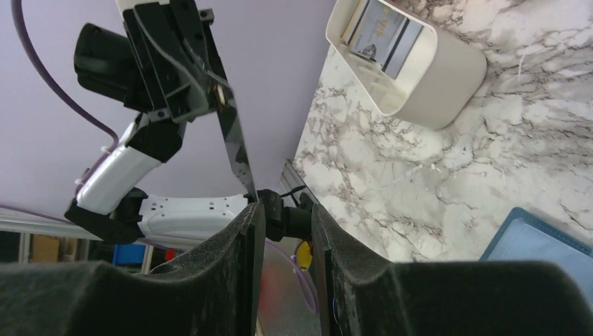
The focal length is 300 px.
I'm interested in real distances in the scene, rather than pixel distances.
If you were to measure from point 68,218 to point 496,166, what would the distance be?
592 millimetres

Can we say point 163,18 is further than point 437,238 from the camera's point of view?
No

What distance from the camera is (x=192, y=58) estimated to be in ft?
0.79

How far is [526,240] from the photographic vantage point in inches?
9.16

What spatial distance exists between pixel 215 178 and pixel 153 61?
2.051 feet

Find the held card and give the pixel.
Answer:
(233,134)

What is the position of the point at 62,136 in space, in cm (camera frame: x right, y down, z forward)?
(-56.5, -7.9, 71.9)

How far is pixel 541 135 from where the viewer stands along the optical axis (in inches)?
10.29

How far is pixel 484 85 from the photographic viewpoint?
1.060ft

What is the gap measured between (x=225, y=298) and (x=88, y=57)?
1.110 feet

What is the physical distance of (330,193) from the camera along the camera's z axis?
1.995ft

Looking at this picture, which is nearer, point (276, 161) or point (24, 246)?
point (276, 161)

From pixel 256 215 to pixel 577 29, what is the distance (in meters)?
0.31

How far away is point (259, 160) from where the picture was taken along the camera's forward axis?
878mm

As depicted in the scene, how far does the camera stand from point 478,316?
0.097 ft

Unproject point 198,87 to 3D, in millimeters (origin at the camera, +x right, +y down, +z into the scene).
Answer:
(-75, -61, 227)

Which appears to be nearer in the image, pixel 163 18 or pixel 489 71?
pixel 163 18

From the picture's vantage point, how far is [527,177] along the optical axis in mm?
265
